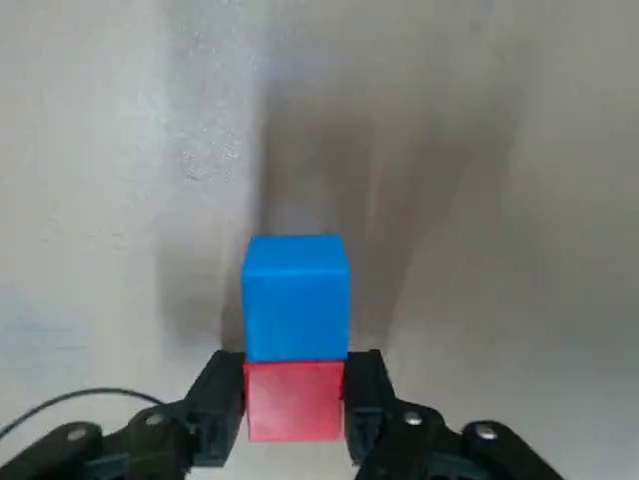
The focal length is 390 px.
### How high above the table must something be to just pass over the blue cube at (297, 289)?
Its top is 3.8 cm up.

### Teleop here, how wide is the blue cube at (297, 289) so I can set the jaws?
About 3.4 cm, judging by the image.

